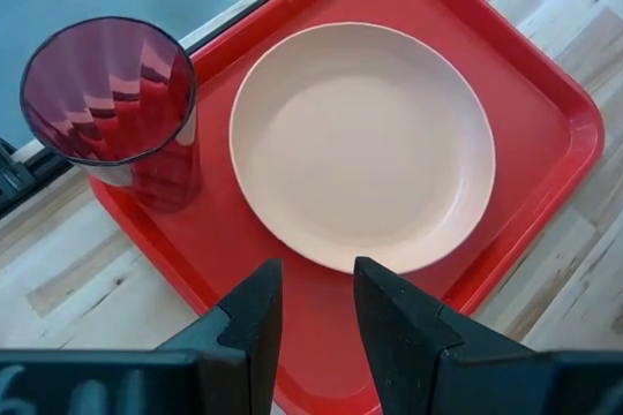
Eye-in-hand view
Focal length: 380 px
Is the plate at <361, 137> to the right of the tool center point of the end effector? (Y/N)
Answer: Y
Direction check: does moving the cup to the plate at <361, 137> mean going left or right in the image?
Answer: right
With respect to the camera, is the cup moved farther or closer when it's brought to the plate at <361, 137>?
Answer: farther
